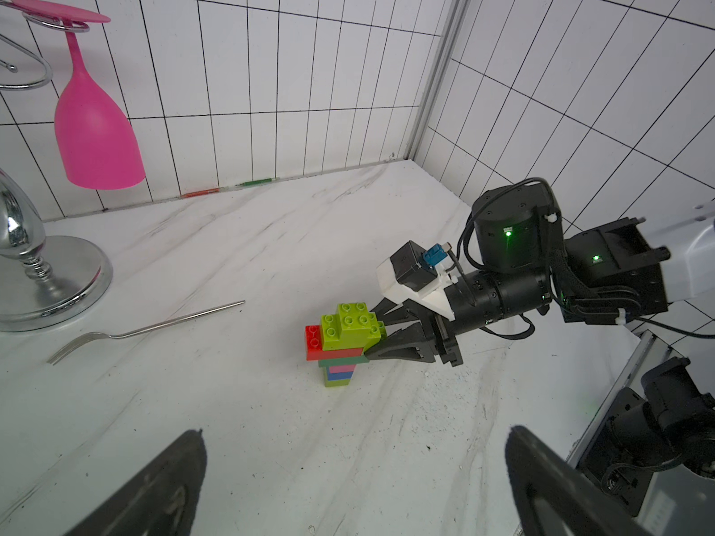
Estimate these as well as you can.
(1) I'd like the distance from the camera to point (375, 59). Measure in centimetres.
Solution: 69.2 centimetres.
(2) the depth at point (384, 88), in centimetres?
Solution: 76.2 centimetres.
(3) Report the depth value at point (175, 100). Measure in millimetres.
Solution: 510 millimetres.
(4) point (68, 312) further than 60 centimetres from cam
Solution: No.
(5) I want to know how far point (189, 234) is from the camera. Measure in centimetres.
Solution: 50.4 centimetres.
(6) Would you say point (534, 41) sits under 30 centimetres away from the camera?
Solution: No.
